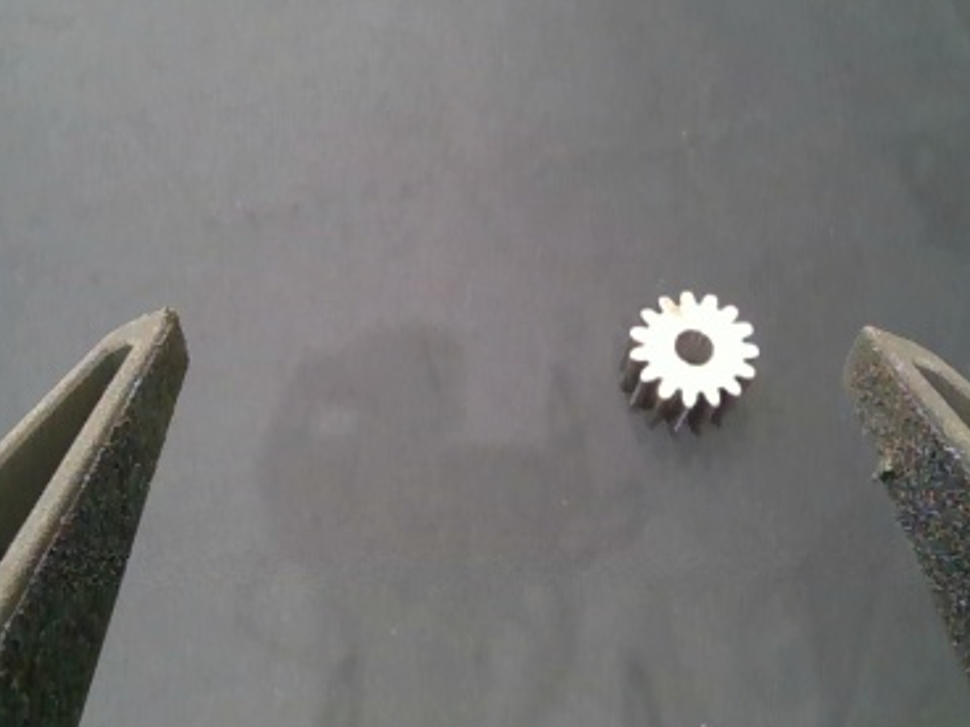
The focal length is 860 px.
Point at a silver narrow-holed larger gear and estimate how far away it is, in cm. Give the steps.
Pixel: (689, 372)
Edges: (653, 410), (723, 305)
Size in pixels = √((723 - 653)² + (410 - 305)²) = 126 px
True size ≈ 5.2 cm
Depth = focal length · true size / size in pixels = 860 · 5.2 / 126 = 35.5 cm
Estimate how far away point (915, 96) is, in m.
0.428
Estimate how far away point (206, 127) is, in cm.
42.9
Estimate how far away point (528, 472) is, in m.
0.352
